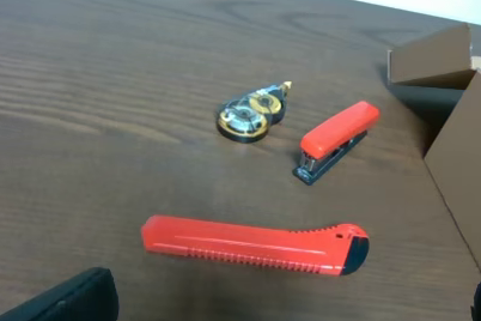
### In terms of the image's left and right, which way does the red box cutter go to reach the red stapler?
right

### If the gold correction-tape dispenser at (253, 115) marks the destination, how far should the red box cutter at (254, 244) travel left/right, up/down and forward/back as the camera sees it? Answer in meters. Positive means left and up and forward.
+0.010, +0.090, +0.088

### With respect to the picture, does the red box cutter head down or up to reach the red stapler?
up

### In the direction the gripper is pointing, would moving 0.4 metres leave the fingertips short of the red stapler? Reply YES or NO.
NO.

